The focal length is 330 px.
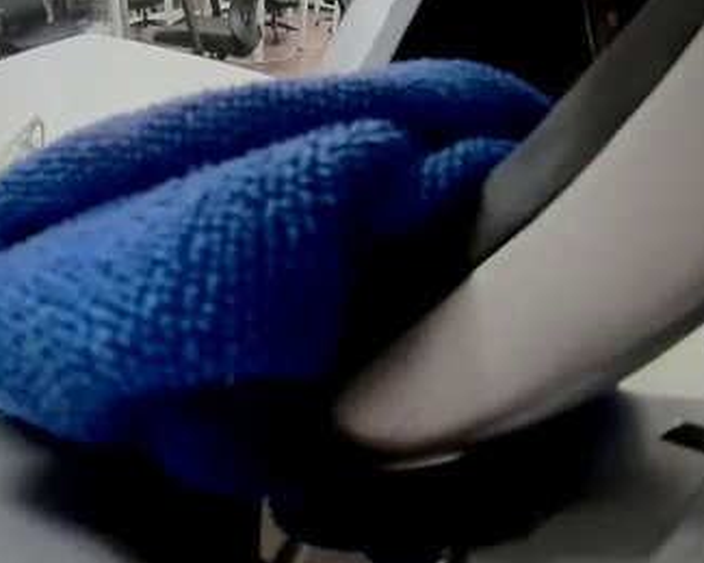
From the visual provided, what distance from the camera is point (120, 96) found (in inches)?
8.71

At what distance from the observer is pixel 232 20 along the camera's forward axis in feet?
4.238

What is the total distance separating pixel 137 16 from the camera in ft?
7.009

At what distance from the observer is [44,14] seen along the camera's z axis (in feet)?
4.148

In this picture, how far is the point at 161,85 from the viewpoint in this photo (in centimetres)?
24.4

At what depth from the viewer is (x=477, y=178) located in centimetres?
6.8

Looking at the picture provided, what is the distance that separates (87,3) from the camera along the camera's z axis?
149.0 centimetres

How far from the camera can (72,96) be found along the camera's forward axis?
0.210 m
